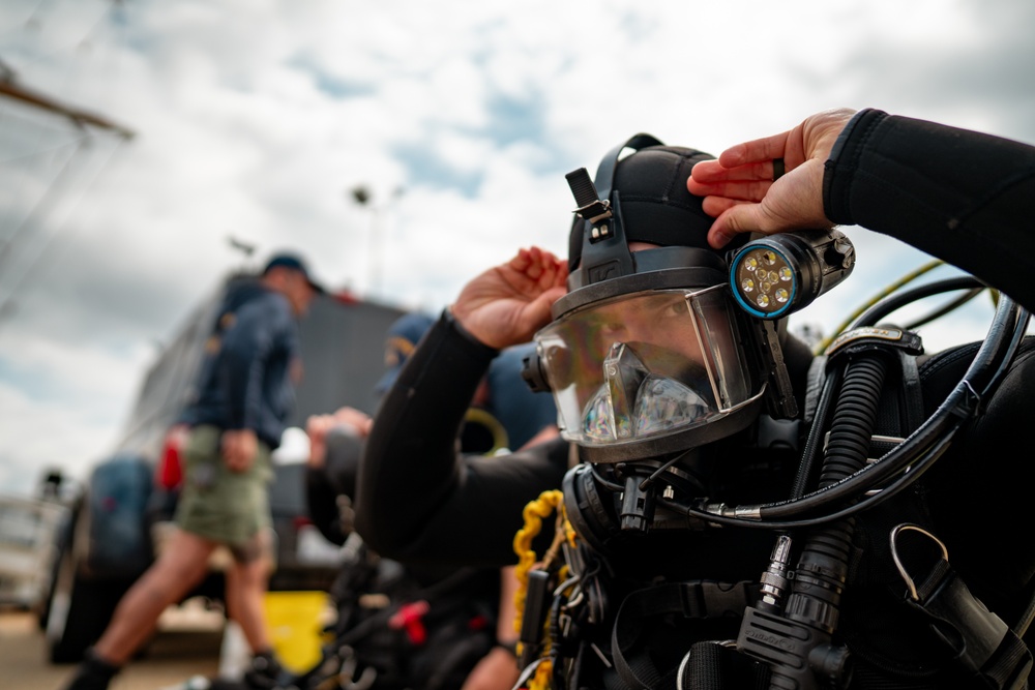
In camera coordinates, the wetsuit sleeve near <433, 469> has a depth of 1.199 metres.
The dive light lens near <764, 281> lies at roughly 0.889 metres from the camera.
From where the picture was taken, pixel <411, 519> is about 1.203 metres away.
The camera sees the diver's face mask at a depth of 0.971 metres.
The dive light lens near <764, 281> and the wetsuit sleeve near <433, 469> sit about 0.470 metres from each other.
The depth at pixel <651, 177> is 1.011 metres.
Of pixel <523, 291> and pixel <966, 193>, the one nearer the lens is pixel <966, 193>.
